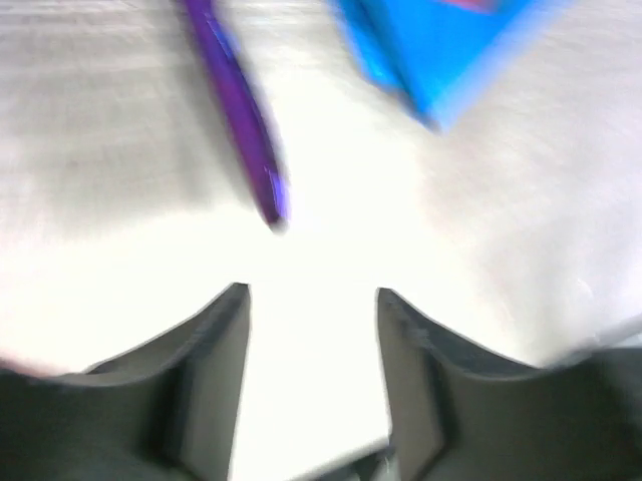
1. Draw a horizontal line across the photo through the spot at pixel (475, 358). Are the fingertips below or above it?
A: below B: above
B
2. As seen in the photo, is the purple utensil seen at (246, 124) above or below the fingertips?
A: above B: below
A
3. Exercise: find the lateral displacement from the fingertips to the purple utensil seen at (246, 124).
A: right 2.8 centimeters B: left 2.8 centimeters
B
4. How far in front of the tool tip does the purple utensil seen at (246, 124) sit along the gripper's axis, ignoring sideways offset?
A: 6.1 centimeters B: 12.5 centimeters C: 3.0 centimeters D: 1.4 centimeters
A
